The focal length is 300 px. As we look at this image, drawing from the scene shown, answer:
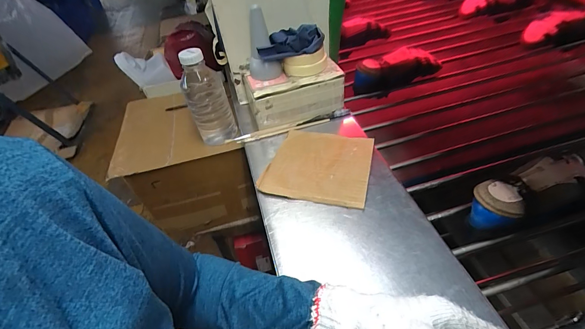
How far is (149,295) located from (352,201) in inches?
13.95

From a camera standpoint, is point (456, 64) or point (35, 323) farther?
point (456, 64)

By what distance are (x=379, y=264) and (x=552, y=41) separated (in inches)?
36.20

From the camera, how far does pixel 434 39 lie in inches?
38.91

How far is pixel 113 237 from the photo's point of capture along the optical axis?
7.07 inches

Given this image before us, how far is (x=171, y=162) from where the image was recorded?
71.2 centimetres

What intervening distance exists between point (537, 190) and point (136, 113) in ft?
3.14

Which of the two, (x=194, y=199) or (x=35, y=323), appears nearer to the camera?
(x=35, y=323)

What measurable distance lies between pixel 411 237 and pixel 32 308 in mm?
414

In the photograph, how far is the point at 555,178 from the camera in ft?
1.49

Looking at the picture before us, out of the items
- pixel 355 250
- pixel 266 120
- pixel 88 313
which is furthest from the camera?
pixel 266 120

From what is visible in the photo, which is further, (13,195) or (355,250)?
(355,250)

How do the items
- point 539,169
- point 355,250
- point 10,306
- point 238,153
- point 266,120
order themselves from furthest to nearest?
point 238,153
point 266,120
point 539,169
point 355,250
point 10,306

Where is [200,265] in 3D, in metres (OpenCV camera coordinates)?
(-0.100, 0.109, 0.326)

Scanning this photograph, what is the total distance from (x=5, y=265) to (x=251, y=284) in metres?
0.21

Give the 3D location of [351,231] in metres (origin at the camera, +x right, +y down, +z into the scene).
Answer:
(0.088, 0.100, 0.447)

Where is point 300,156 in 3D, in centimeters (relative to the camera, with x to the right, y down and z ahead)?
(1.5, -1.5, 56.2)

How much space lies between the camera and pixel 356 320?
0.749ft

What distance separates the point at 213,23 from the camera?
1.960 ft

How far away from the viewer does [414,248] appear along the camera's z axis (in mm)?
417

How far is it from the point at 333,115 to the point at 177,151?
39.3cm

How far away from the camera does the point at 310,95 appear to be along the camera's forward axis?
612 mm

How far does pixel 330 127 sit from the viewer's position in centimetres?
65.7
